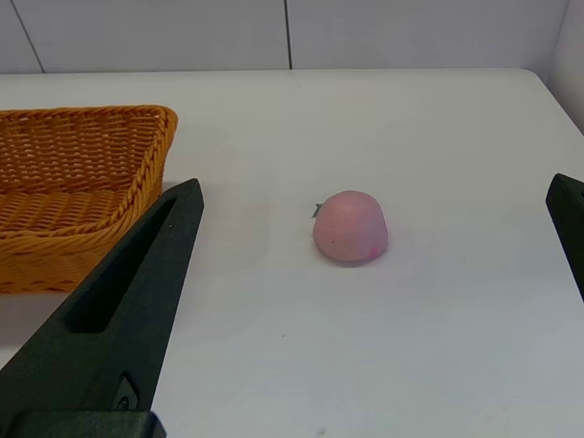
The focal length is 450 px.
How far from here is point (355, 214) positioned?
1.121 ft

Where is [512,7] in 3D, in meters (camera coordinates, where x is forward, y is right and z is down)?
(0.590, 0.304, -0.292)

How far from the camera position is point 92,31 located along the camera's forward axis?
2.258 ft

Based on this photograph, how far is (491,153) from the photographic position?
0.476 meters

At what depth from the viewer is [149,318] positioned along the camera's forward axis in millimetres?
92

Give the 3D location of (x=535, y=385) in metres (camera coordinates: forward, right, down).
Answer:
(0.273, 0.153, 0.105)

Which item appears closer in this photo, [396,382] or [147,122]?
[396,382]

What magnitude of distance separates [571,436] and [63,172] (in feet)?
1.550

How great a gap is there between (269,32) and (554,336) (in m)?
0.543

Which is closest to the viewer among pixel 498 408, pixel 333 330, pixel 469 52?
pixel 498 408

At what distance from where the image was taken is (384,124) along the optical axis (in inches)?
21.36

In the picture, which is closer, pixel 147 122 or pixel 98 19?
pixel 147 122

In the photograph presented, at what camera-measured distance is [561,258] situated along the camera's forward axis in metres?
0.350

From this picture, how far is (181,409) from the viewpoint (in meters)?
0.287

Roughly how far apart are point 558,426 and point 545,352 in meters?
0.050

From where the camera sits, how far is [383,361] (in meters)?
0.297

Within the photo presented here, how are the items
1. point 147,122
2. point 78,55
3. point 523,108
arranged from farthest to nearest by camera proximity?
point 78,55 → point 523,108 → point 147,122

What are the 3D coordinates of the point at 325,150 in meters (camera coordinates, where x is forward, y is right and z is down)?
(0.507, 0.039, -0.077)

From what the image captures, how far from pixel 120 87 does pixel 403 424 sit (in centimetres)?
61.5

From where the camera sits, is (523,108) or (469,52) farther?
(469,52)

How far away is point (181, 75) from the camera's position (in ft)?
2.324

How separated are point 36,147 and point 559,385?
482 mm

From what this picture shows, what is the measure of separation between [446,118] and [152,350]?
525mm
